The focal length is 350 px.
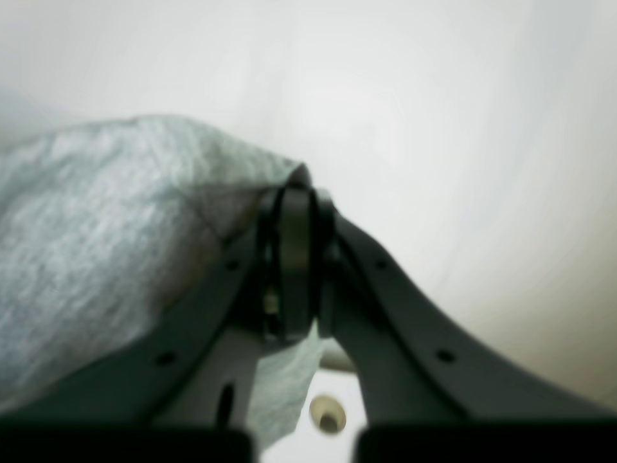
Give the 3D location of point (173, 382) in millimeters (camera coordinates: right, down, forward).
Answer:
(-21, 23, 53)

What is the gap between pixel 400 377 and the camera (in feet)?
0.209

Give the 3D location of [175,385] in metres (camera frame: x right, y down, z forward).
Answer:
(-0.020, 0.023, 0.053)

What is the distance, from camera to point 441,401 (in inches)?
2.01

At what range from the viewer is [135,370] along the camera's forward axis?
0.182ft

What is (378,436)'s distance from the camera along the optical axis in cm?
3.9

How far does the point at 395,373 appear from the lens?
66 millimetres

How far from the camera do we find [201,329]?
0.066 meters

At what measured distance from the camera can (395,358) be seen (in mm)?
65

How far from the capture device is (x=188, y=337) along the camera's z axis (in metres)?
0.063

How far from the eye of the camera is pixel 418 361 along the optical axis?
0.057 meters
